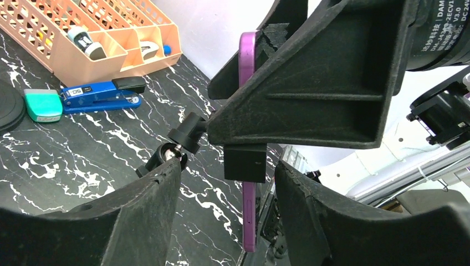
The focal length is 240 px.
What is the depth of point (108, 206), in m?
0.075
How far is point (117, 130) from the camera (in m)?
0.439
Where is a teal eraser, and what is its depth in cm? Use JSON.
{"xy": [43, 101], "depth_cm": 36.4}
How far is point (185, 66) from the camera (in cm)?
72.5
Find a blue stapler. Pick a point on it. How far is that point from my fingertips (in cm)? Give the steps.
Where the fingertips would meet: pixel (226, 164), depth ≈ 14.9 cm
Blue stapler: pixel (110, 95), depth ≈ 43.4 cm
Forward = object depth − fingertip depth = 43.4 − 14.9 = 28.5 cm
Right of the fingertips ≈ -21.7 cm
Down from the fingertips ≈ -9.0 cm
Total distance = √(forward² + right² + down²) = √(28.5² + (-21.7)² + (-9.0)²) = 36.9 cm
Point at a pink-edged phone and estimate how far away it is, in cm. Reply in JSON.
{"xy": [247, 66], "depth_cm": 11.3}
